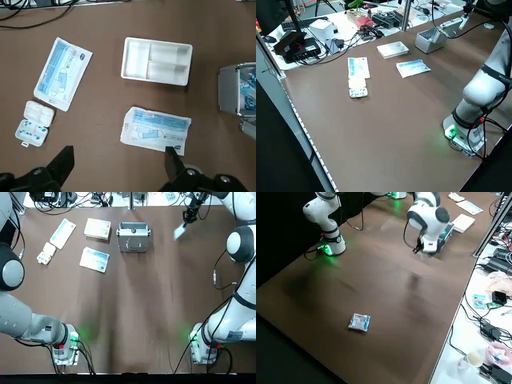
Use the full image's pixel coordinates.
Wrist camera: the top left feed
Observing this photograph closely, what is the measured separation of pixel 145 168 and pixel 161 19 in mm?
561

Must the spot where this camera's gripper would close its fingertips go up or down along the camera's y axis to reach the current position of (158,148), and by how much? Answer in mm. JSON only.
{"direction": "down", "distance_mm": 137}

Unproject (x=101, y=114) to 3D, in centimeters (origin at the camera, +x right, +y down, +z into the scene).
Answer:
(-10.2, 6.1, 58.9)

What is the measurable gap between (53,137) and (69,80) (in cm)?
23.3

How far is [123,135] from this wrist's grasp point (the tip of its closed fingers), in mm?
437

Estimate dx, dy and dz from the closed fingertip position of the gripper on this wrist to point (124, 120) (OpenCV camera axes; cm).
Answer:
(-0.7, 3.0, 42.2)

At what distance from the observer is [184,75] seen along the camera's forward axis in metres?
0.566

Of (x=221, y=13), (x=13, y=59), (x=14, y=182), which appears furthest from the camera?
(x=13, y=59)

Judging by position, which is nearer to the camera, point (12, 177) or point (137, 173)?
point (12, 177)

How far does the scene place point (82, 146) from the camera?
1.964 feet

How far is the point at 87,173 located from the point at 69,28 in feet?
1.837

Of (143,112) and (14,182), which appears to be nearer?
(14,182)

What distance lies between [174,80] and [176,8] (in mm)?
260

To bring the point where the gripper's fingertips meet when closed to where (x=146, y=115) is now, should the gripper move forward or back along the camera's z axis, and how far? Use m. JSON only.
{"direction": "forward", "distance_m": 0.413}

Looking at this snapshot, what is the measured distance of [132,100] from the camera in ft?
1.913

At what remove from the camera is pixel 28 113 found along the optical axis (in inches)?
23.13

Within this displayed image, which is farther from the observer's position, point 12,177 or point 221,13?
point 221,13

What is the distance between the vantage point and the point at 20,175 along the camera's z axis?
0.614m

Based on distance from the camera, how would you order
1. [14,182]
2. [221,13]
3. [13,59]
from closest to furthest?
[14,182] < [221,13] < [13,59]

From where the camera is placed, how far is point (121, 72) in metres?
0.547

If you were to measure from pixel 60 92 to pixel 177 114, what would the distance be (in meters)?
0.446

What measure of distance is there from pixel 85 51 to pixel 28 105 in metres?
0.299

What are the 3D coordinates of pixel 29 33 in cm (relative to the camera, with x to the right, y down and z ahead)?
(-37.6, -24.5, 58.5)

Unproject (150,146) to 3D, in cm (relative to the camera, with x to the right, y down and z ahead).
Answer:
(8.0, 17.9, 57.7)

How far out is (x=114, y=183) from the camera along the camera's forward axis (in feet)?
1.973

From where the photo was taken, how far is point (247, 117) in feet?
1.483

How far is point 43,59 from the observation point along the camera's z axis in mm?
587
